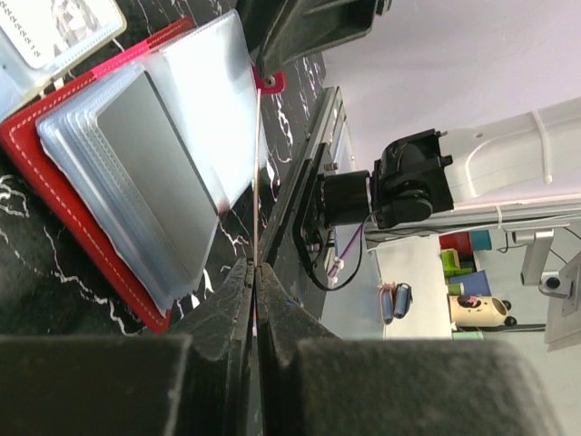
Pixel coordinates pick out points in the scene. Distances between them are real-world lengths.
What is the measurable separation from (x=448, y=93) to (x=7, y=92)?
67.3 cm

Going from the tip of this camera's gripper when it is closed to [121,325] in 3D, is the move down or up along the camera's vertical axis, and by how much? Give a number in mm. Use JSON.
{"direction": "down", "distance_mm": 26}

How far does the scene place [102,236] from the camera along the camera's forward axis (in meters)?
0.143

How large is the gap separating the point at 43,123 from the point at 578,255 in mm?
975

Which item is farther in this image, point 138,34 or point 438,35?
point 438,35

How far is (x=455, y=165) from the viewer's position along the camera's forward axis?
39.5 cm

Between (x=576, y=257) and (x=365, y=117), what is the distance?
539 millimetres

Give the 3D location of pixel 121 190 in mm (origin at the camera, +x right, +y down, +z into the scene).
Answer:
(-63, -10, 141)

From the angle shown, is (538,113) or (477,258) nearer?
(538,113)

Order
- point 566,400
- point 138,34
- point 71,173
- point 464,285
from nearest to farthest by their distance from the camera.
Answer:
point 71,173
point 138,34
point 566,400
point 464,285

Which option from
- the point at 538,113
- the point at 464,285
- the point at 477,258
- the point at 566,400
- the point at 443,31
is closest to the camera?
the point at 538,113

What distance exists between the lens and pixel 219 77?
211 mm

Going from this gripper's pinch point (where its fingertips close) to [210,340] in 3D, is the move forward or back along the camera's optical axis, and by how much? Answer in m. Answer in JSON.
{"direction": "back", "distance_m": 0.074}

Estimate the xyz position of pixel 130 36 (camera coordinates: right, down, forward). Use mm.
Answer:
(-79, -89, 187)

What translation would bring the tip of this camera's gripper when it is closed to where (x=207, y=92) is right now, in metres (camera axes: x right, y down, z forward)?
(-0.030, -0.086, 0.058)

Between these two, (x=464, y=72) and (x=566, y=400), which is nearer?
(x=464, y=72)

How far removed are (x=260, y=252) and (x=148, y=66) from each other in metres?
0.171

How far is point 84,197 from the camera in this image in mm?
133

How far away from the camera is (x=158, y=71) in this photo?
17.9cm

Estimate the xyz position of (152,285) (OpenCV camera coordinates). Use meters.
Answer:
(-0.058, 0.028, 0.160)

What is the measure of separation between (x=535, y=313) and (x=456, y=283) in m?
0.518

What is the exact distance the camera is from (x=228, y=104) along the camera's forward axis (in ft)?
0.726

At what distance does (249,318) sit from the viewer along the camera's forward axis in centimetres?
9.0

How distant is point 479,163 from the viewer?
388 mm

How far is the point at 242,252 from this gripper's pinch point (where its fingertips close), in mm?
134

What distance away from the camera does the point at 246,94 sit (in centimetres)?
23.2

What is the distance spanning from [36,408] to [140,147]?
0.141 meters
